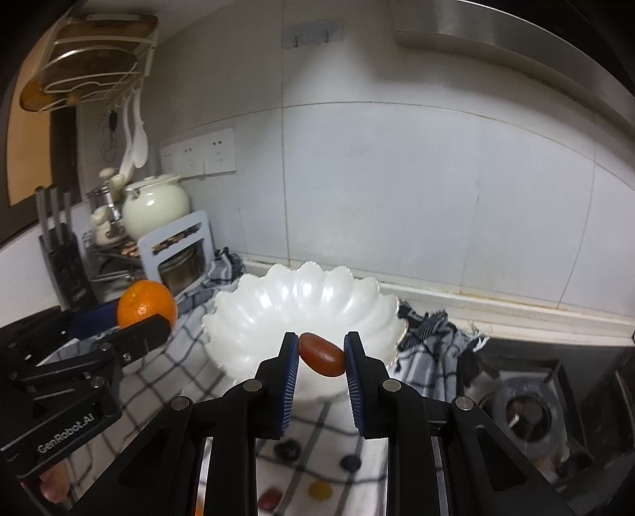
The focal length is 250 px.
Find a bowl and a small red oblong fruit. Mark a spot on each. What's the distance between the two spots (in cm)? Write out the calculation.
Bowl: pixel (278, 306), depth ≈ 42.3 cm
Small red oblong fruit: pixel (322, 354), depth ≈ 11.7 cm
Offset in the image plane ≈ 7.9 cm
Depth offset = 42.3 - 11.7 = 30.6 cm
Straight-line distance = sqrt(offset in the image plane^2 + depth offset^2) = sqrt(7.9^2 + 30.6^2) = 31.6 cm
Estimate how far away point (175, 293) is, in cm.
44.3
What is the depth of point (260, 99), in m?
0.353
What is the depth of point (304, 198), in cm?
42.4
